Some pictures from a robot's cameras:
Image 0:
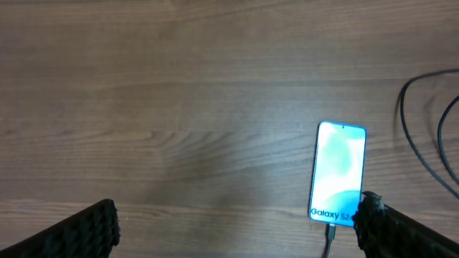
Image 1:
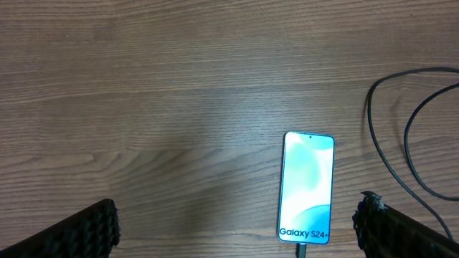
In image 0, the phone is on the right.
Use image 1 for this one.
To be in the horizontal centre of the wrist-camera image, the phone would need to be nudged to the left.
